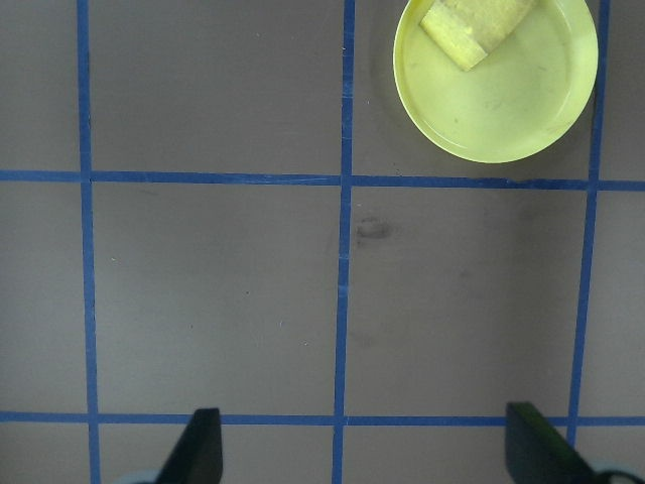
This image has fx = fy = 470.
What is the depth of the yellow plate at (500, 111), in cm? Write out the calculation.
Physical size ~ 17.8 cm
Edges: (396, 81), (594, 81)
Apparent size = 594 - 396 = 198 px
Distance = focal length * physical size / apparent size = 470 * 17.8 / 198 = 42.3 cm
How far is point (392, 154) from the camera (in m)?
0.434
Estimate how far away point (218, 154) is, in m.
0.431
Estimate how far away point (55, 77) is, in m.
0.421
